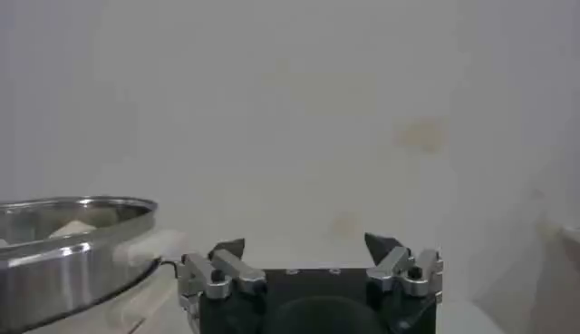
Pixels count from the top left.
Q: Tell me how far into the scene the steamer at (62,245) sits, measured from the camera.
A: It's roughly 26.2 cm from the lens.
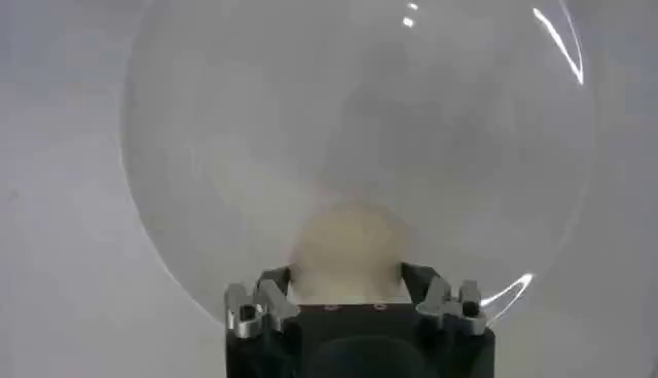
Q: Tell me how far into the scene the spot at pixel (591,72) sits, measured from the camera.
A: It's roughly 25.1 cm from the lens.
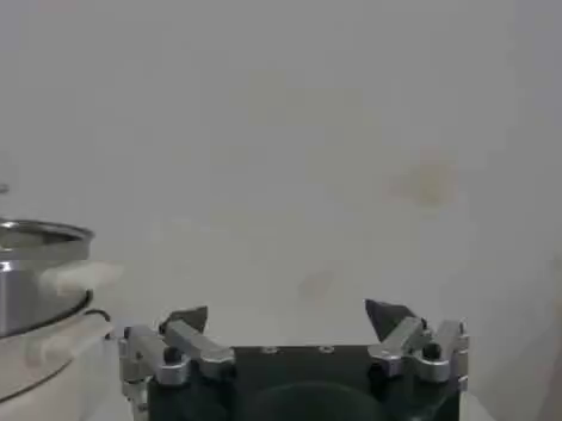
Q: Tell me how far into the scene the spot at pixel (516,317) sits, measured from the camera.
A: It's roughly 62.9 cm from the lens.
